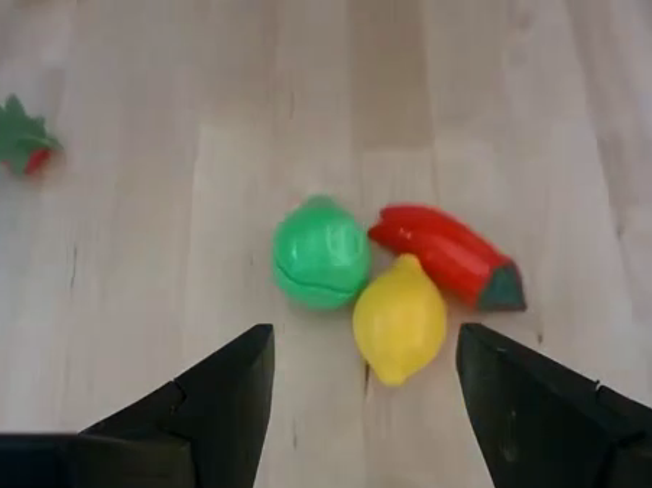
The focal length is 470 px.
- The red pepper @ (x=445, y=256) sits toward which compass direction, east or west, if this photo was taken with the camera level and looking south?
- West.
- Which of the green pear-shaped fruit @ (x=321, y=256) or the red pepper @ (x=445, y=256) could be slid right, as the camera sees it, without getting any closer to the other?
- The red pepper.
